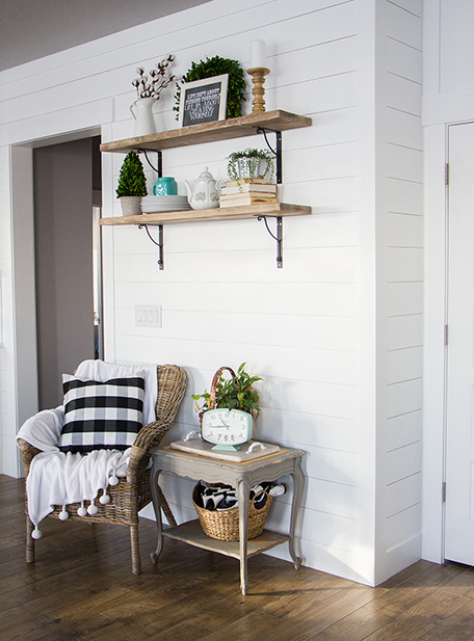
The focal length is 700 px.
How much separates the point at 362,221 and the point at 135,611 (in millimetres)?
1765

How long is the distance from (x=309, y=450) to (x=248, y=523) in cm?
40

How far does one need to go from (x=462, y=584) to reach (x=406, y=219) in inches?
60.7

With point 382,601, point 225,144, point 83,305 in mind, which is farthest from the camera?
point 83,305

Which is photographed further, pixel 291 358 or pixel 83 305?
pixel 83 305

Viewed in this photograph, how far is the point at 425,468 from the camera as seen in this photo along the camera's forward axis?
10.4ft

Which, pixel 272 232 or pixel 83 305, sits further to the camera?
pixel 83 305

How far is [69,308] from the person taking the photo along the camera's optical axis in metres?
5.00

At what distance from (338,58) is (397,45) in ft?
0.84

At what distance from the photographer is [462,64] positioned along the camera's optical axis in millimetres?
2988

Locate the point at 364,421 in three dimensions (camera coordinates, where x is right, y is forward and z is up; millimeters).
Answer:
(520, 2873, -412)

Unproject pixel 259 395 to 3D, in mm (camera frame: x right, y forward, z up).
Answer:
(103, 3240, -345)

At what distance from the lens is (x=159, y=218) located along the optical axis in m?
3.34

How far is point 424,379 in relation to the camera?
3164 millimetres

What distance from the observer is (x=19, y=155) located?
180 inches

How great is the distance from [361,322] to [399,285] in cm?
27

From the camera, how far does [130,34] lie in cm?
374

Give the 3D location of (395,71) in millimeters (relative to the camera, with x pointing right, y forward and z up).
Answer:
(657, 2916, 1034)

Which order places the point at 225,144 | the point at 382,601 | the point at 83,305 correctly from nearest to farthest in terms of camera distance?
1. the point at 382,601
2. the point at 225,144
3. the point at 83,305

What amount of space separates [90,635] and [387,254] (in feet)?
6.04

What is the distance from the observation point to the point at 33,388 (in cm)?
465

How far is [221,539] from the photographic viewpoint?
304 cm
